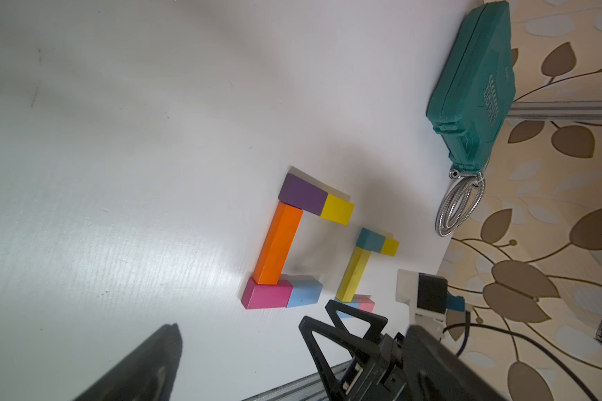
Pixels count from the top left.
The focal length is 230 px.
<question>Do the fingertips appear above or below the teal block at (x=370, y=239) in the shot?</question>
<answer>below</answer>
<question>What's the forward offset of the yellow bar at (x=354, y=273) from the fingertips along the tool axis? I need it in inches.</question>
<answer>9 in</answer>
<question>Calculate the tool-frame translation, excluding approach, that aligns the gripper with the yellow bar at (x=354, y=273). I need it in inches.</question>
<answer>right by 4 in, down by 7 in</answer>
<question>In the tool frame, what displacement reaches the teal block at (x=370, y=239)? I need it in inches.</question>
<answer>right by 5 in, down by 5 in, forward by 10 in</answer>
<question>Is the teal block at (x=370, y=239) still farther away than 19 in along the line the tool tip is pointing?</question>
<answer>no</answer>
